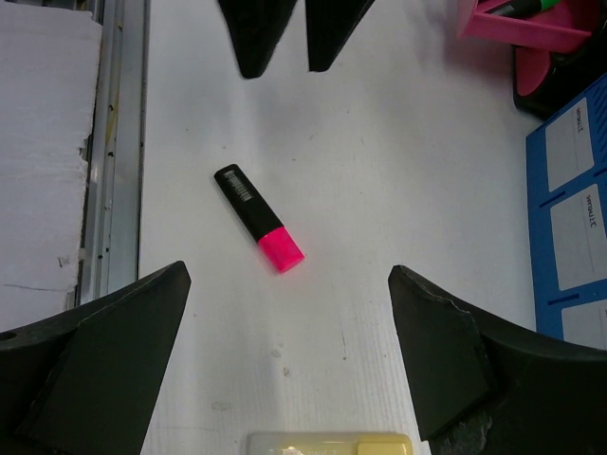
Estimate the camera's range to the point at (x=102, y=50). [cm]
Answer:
36.7 centimeters
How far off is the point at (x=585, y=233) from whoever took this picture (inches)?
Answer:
12.5 inches
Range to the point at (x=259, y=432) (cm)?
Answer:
26.1 centimeters
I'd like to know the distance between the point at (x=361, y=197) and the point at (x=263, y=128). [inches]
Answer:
4.6 inches
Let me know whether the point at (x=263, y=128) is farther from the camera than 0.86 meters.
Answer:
no
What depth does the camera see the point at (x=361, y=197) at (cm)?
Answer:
35.6 centimeters
